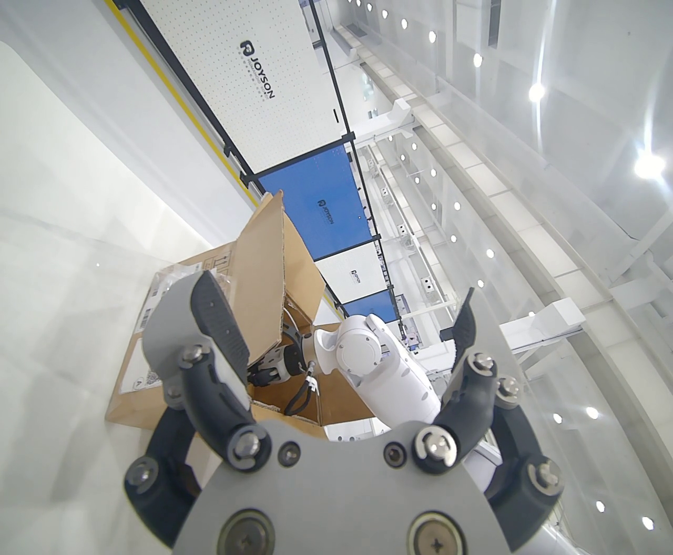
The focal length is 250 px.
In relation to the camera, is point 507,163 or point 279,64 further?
point 507,163

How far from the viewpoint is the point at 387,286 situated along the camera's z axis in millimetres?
4134

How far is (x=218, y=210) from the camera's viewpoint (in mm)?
1893

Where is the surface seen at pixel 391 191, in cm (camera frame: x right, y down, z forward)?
(158.4, -282.4, 814.1)

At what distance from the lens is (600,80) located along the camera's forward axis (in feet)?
11.45

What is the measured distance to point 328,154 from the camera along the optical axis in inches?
94.24

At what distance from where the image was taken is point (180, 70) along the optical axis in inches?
67.13

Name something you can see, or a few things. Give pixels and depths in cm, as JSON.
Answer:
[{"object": "box", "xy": [262, 278], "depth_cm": 26.6}]

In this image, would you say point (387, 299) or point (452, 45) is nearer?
point (387, 299)

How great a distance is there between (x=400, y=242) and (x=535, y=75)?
15.727 ft

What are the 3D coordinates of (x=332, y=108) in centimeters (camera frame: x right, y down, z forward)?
(-9.4, -144.7, 210.2)

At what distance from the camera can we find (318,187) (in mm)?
2633

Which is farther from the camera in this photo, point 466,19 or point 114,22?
point 466,19

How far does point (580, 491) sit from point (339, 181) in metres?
8.46

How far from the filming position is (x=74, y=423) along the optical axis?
247 mm

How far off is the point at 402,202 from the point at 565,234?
4.43 meters

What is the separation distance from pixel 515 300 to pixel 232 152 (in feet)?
21.51

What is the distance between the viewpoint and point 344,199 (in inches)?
110.21
